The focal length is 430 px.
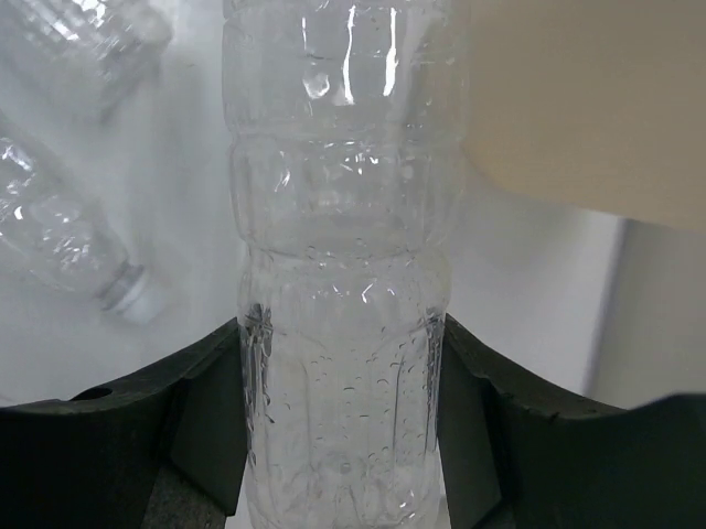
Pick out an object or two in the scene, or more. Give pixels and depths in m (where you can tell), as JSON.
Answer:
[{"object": "clear plastic bottle", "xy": [342, 254]}, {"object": "bin", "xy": [573, 99], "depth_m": 0.238}]

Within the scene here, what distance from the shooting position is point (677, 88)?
19.1cm

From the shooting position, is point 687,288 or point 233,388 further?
point 687,288

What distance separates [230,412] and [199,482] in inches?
0.83

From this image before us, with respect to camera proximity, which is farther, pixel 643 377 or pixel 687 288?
pixel 643 377

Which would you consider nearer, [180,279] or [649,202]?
[649,202]

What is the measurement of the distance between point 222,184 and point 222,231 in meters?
0.03

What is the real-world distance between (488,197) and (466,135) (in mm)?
99

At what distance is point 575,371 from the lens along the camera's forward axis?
0.59 m

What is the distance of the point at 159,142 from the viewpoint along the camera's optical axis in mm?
275

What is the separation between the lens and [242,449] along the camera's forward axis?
0.383 feet

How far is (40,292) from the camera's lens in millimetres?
262

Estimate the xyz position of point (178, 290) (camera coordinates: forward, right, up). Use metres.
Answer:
(0.303, -0.130, -0.020)

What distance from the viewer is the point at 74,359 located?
28.1 cm

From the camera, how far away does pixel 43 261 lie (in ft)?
0.85

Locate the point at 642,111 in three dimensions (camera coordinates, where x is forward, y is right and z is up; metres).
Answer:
(0.211, 0.138, 0.074)

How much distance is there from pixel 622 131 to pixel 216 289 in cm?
27.6

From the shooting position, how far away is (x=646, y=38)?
0.624 feet
